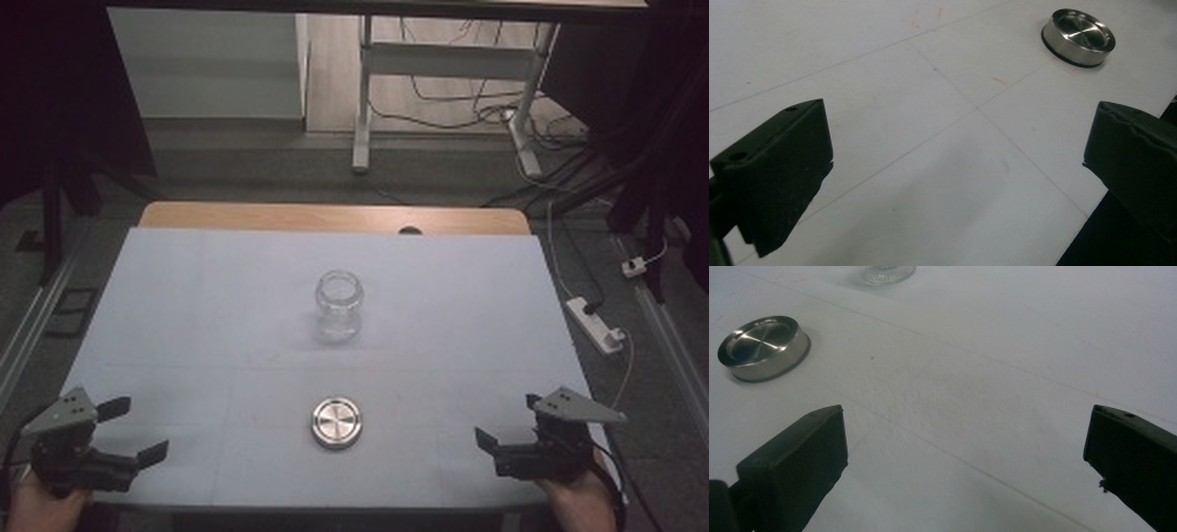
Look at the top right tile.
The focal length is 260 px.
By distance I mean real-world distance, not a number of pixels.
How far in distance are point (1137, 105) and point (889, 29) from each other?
0.25 metres

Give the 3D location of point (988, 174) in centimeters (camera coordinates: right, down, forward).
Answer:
(3.1, 2.8, 17.3)

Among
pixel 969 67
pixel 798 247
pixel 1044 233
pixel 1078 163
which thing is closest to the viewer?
pixel 798 247

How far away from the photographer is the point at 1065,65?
0.847 ft

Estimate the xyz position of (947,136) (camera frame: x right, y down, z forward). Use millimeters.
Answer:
(3, 3, 183)

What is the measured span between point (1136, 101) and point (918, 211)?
0.24 meters

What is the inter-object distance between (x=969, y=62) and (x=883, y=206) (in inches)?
5.77

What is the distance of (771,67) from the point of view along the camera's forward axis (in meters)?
0.18

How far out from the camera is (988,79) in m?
0.22

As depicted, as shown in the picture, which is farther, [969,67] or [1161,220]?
[969,67]

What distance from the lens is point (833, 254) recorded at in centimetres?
12.9

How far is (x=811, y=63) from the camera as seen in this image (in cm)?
19.2

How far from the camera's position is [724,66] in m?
0.17

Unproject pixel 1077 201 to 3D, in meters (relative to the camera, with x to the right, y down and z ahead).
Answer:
(0.093, 0.047, 0.176)

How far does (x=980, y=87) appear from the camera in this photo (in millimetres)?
217

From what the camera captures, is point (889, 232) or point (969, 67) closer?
point (889, 232)

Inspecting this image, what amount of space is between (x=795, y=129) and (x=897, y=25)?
0.649 feet

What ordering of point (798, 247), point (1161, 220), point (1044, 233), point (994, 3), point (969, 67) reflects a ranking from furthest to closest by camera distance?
point (994, 3) → point (969, 67) → point (1044, 233) → point (798, 247) → point (1161, 220)

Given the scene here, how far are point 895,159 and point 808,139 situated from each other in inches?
3.72

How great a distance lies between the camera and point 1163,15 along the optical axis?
0.37 metres

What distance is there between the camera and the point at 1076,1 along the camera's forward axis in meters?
0.34

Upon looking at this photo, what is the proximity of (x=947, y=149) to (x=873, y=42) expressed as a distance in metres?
0.12

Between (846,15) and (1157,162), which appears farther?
(846,15)
